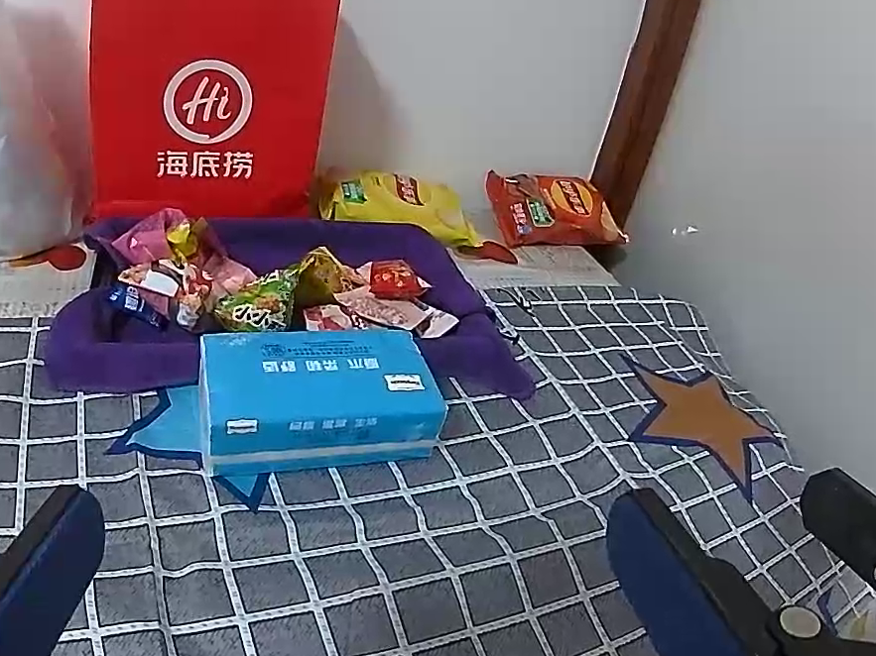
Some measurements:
Can you estimate how wide the blue tissue pack at (286, 401) actually is?
Options: 198 mm | 45 mm | 94 mm | 418 mm
=> 94 mm
Need to know how long the blue tissue pack at (286, 401) is before moving on.
Options: 157 mm | 75 mm
=> 157 mm
Roughly how far is the yellow chip bag at (368, 196) from the blue tissue pack at (286, 401) in the actual scene?
Options: 1042 mm | 1768 mm | 614 mm | 362 mm
=> 362 mm
Tell me how far into the scene the purple cloth at (98, 348) sits, measured from the camera.
Options: 412 mm | 243 mm | 143 mm | 699 mm
=> 412 mm
depth from camera for the red paper bag at (208, 70)
Options: 362 mm | 759 mm | 524 mm
=> 524 mm
